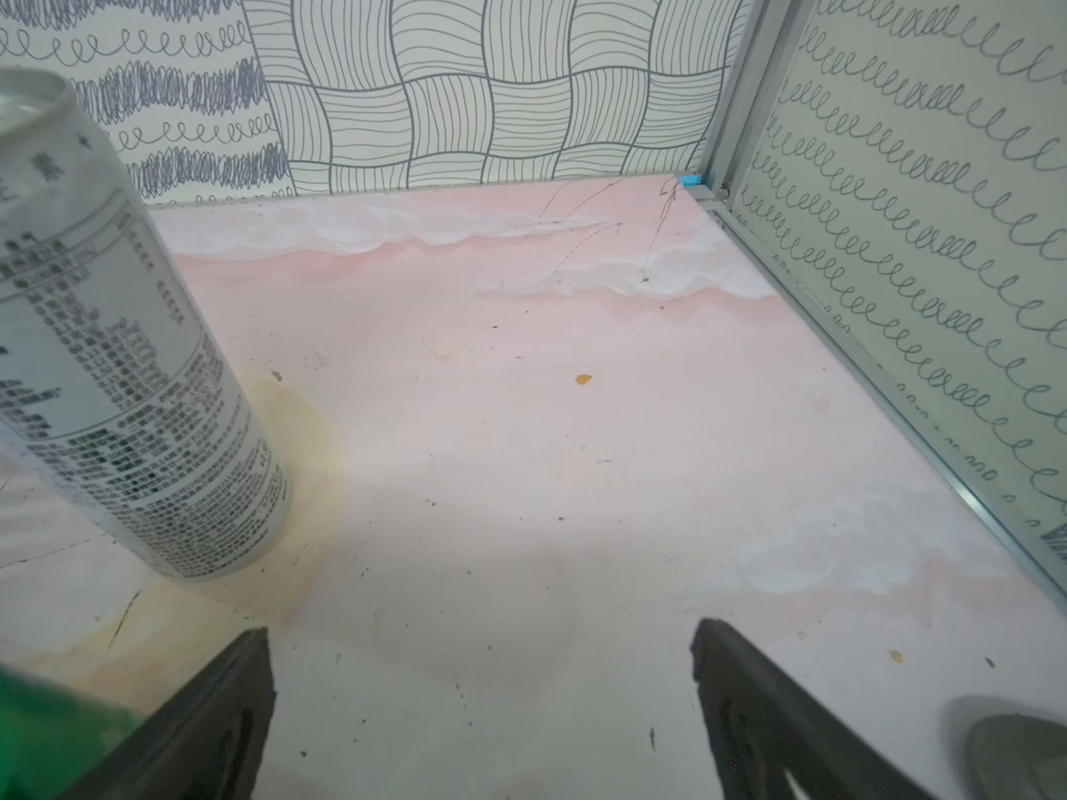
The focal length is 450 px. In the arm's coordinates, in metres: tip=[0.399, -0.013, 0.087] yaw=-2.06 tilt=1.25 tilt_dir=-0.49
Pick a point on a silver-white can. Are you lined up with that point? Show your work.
Silver-white can: at (11, 286)
Where the gripper would land if lowered straight down: (479, 728)
Offset right in the image ≈ -0.090 m
Offset up in the image ≈ 0.041 m
Image right, in the arm's axes = (cos(yaw), sin(yaw)) = (cos(-2.06), sin(-2.06)) = (-0.470, -0.883)
Image up, in the arm's axes = (-sin(yaw), cos(yaw)) = (0.883, -0.470)
Move = offset right · image right + offset up · image up = -0.090 · (-0.470, -0.883) + 0.041 · (0.883, -0.470) = (0.079, 0.060) m
Goal = tip + move = (0.399, -0.013) + (0.079, 0.060) = (0.478, 0.047) m
Length of the move = √(0.079² + 0.060²) = 0.099 m
Lined up (within 0.02 m)? 0.099 ≥ 0.02, so no
